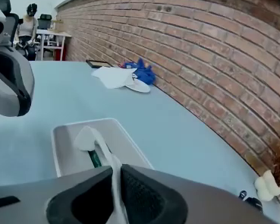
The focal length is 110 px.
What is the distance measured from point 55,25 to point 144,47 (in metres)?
2.10

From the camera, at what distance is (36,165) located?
14.0cm

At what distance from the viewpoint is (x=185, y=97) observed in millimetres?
585

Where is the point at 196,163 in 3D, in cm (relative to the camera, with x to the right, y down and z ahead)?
(16.1, 14.4, 30.2)

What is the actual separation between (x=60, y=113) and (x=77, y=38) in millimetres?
1772

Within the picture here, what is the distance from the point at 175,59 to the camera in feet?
1.91

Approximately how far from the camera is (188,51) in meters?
0.53

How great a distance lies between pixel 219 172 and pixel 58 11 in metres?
4.70

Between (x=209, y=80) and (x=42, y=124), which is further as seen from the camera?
(x=209, y=80)

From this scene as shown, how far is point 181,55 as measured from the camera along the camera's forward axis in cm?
55.4

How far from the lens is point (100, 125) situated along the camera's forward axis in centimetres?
19.6

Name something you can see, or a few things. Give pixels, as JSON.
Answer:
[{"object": "tissue box", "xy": [131, 144]}]

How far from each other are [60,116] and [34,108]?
0.270ft

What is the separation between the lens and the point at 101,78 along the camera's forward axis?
47.9 centimetres

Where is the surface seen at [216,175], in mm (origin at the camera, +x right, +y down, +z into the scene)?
(230, 185, 291)

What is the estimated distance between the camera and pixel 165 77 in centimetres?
64.2

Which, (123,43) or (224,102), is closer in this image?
(224,102)

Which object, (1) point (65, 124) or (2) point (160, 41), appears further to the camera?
(2) point (160, 41)
